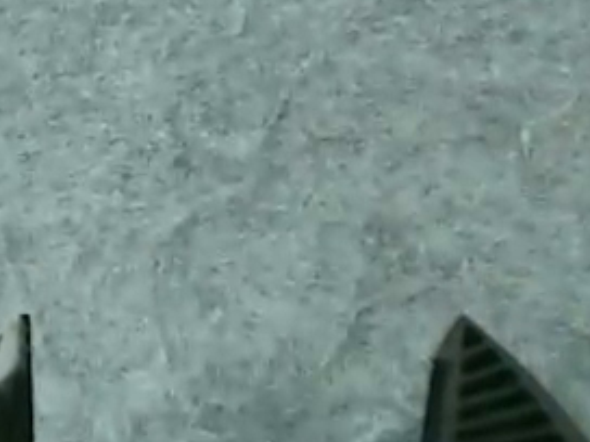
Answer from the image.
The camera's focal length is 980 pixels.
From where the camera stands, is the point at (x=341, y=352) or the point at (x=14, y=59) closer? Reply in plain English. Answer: When the point at (x=341, y=352) and the point at (x=14, y=59) are compared by distance to the camera, the closer is the point at (x=341, y=352).
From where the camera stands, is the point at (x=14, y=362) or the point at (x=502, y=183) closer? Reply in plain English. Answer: When the point at (x=14, y=362) and the point at (x=502, y=183) are compared by distance to the camera, the closer is the point at (x=14, y=362).
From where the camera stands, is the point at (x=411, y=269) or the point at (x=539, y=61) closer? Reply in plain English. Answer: When the point at (x=411, y=269) and the point at (x=539, y=61) are compared by distance to the camera, the closer is the point at (x=411, y=269).
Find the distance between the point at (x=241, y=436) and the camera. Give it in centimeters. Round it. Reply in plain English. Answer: The picture puts the point at (x=241, y=436) at a depth of 22 cm.
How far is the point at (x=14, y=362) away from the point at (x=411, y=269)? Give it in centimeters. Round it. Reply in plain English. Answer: The distance separating the point at (x=14, y=362) and the point at (x=411, y=269) is roughly 14 cm.
